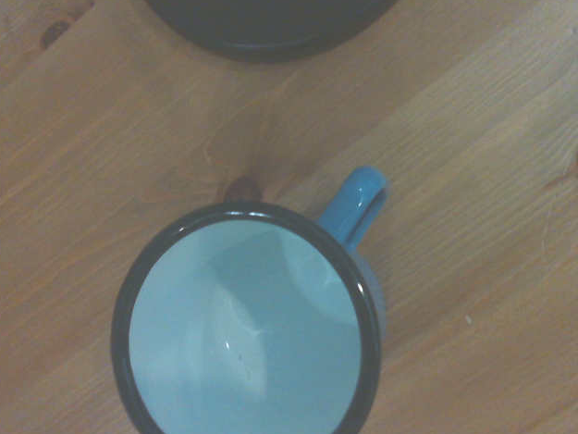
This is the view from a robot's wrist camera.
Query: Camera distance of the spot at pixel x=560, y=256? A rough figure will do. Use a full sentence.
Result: The camera sees the spot at pixel x=560, y=256 at a depth of 23 centimeters.
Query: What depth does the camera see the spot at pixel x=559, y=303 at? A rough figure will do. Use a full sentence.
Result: In camera coordinates, the spot at pixel x=559, y=303 has a depth of 22 centimeters.
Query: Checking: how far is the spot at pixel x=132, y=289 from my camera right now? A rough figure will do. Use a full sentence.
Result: The spot at pixel x=132, y=289 is at a depth of 20 centimeters.
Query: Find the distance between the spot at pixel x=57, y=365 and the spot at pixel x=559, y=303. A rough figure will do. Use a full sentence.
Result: From the spot at pixel x=57, y=365 to the spot at pixel x=559, y=303 it is 23 centimeters.
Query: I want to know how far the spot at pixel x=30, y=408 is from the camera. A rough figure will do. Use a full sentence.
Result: The spot at pixel x=30, y=408 is at a depth of 28 centimeters.
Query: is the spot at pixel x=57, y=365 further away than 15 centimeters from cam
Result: yes
